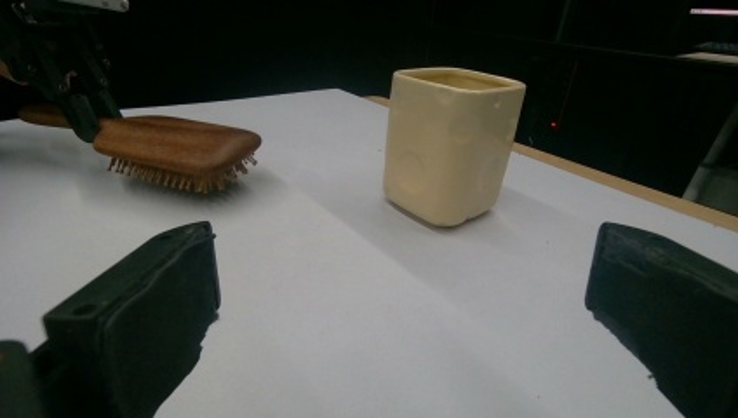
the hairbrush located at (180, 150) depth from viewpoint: 31 centimetres.
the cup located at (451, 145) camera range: 27 centimetres.
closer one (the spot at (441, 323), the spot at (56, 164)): The spot at (441, 323).
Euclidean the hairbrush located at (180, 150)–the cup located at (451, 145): 21 centimetres.
